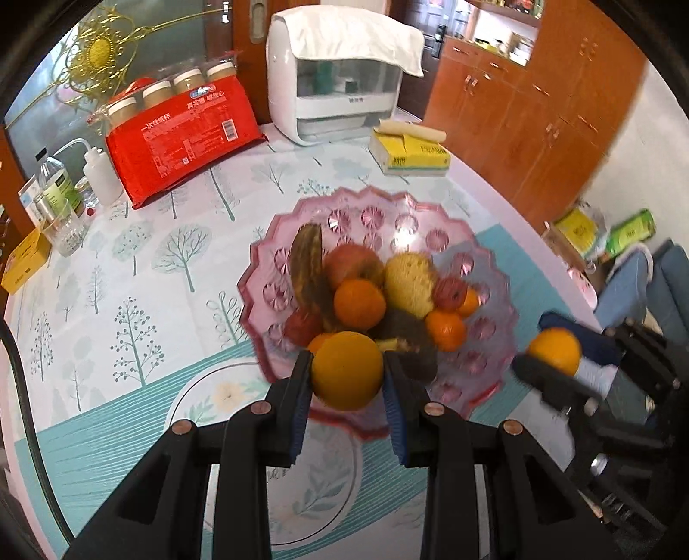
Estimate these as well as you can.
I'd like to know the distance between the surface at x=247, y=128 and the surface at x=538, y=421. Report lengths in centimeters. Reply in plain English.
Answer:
About 67.4 centimetres apart.
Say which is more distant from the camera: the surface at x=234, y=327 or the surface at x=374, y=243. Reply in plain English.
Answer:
That would be the surface at x=374, y=243.
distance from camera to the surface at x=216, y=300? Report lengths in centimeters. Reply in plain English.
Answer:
About 28.8 centimetres from the camera.
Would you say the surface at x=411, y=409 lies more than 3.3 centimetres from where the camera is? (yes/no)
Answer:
Yes.
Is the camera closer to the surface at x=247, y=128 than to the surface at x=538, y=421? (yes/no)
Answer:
No.
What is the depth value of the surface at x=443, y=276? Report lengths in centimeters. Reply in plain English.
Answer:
It's about 30.5 centimetres away.
